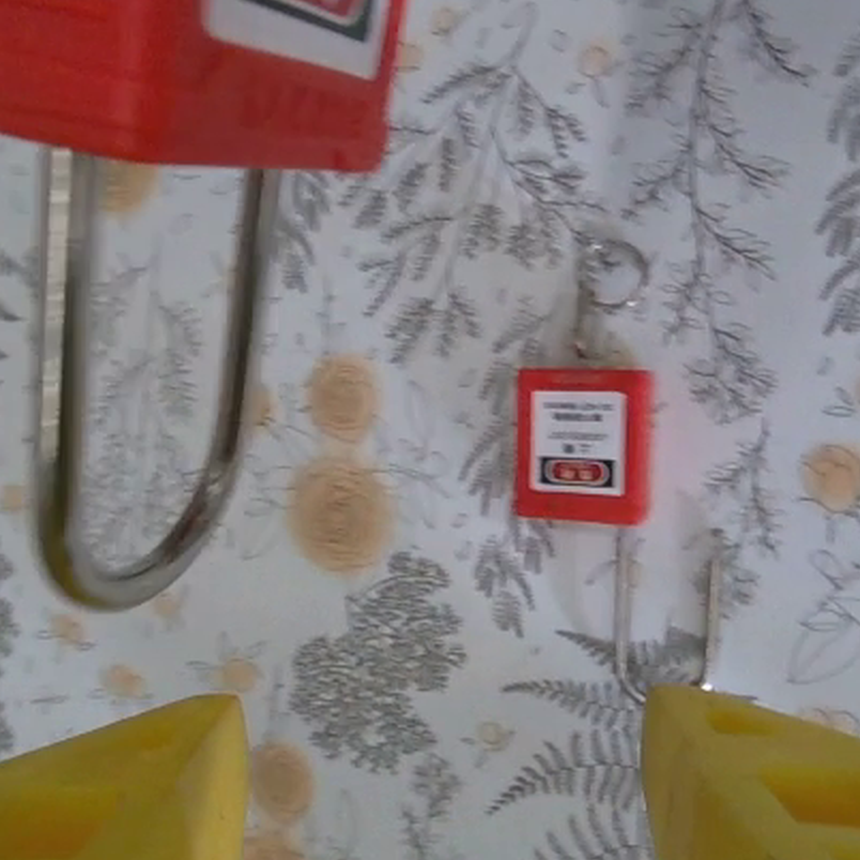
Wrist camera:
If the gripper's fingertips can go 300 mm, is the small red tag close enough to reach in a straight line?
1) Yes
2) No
1
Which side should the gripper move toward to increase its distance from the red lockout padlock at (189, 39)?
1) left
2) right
2
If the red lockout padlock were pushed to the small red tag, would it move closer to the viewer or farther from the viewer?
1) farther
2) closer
1
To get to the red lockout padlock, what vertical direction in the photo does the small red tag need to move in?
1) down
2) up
2
